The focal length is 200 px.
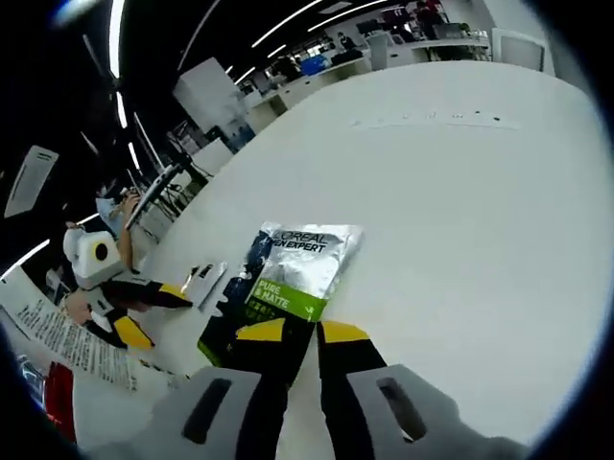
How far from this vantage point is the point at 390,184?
17.3 centimetres

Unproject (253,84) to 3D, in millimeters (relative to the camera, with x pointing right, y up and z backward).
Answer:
(-1312, 3821, -4192)

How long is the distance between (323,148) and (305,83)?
241.0 cm

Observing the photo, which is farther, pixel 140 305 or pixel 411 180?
pixel 140 305

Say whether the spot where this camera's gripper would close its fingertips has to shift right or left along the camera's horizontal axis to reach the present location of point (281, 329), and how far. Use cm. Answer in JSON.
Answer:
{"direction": "left", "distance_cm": 2.3}

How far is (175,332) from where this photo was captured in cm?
19.8

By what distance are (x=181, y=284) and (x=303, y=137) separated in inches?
13.85

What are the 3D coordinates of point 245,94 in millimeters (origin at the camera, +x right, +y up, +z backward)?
(-1162, 2697, -3234)

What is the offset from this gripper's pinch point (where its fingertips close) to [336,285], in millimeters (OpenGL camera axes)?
(11, 17, -11)

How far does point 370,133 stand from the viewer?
0.842 ft

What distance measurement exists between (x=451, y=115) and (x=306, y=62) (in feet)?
8.331

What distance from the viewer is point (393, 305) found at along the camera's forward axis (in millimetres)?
108

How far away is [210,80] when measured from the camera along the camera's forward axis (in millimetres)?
3238

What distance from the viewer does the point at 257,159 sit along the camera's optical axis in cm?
44.9

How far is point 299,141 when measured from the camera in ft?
1.244

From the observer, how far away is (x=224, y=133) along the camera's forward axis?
12.221ft

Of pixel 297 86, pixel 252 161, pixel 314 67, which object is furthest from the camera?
pixel 297 86

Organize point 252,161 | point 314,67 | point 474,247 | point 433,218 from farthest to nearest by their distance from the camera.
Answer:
point 314,67, point 252,161, point 433,218, point 474,247

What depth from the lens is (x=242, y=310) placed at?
0.537 ft

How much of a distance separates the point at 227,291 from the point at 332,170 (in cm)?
18.4

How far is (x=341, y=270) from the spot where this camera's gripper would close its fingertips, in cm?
3.5

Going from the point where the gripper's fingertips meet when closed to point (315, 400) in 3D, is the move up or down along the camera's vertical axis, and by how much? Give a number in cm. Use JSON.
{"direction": "down", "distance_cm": 4.5}

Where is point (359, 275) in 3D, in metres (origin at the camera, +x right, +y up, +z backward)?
(0.038, -0.031, -0.135)

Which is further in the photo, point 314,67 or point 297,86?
point 297,86

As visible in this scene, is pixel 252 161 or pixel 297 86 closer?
pixel 252 161

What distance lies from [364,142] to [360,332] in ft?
0.790

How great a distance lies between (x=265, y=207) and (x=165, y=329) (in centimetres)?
23.1
